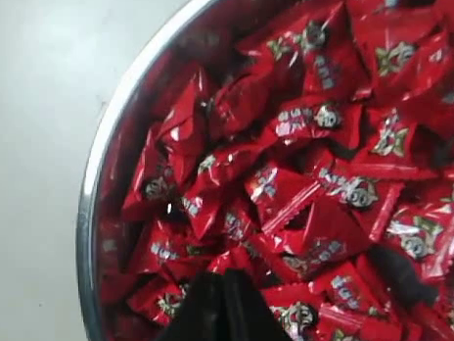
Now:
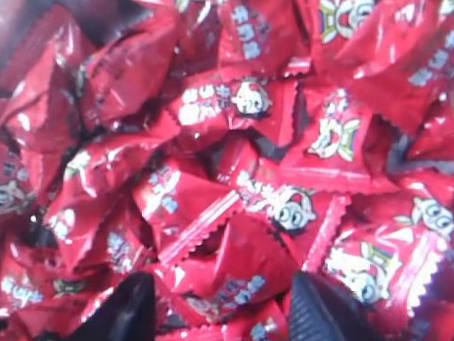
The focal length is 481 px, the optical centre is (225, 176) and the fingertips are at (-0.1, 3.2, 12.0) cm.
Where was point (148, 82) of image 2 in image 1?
[254, 108]
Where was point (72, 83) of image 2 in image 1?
[204, 110]
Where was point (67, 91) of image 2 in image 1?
[200, 115]
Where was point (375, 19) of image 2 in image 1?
[415, 60]
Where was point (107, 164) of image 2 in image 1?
[226, 163]
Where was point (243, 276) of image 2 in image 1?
[325, 241]
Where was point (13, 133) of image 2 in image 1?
[165, 144]
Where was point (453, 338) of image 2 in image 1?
out of view
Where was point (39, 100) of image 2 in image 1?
[186, 121]
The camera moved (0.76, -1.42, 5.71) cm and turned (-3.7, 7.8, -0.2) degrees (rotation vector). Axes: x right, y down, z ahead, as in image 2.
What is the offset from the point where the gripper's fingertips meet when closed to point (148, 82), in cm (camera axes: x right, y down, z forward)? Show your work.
In image 1: (254, 108)
Lens distortion: small
With the camera's turn undone = (254, 108) rotated by (3.7, -7.8, 0.2) degrees = (189, 76)
Shift in x = 189 − 148 = 41 px
Pixels from centre = 189 − 225 = -36 px
Depth = (focal length × move right − pixels from centre × move ahead) / shift = (481 × 0.76 − (-36) × 5.71) / 41 = (365.56 − (-205.56)) / 41 = 571.12 / 41 = 13.9 cm
Right of the camera = (x − centre x) × depth / focal length = (148 − 225) × 13.9 / 481 = -2.2 cm
Down from the camera = (y − centre y) × depth / focal length = (82 − 176) × 13.9 / 481 = -2.7 cm
From the fingertips = (right, down, depth) − fingertips = (-2.2, -2.7, 13.9) − (-0.1, 3.2, 12.0) = (-2.1, -5.9, 1.9) cm
Between the fingers? no
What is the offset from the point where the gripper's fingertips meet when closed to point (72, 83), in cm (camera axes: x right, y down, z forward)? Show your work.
In image 1: (204, 110)
Lens distortion: small
With the camera's turn undone = (204, 110) rotated by (3.7, -7.8, 0.2) degrees = (137, 77)
Shift in x = 137 − 72 = 65 px
Pixels from centre = 137 − 225 = -88 px
Depth = (focal length × move right − pixels from centre × move ahead) / shift = (481 × 0.76 − (-88) × 5.71) / 65 = (365.56 − (-502.48)) / 65 = 868.04 / 65 = 13.4 cm
Right of the camera = (x − centre x) × depth / focal length = (72 − 225) × 13.4 / 481 = -4.3 cm
Down from the camera = (y − centre y) × depth / focal length = (83 − 176) × 13.4 / 481 = -2.6 cm
From the fingertips = (right, down, depth) − fingertips = (-4.3, -2.6, 13.4) − (-0.1, 3.2, 12.0) = (-4.2, -5.8, 1.4) cm
Between the fingers? no
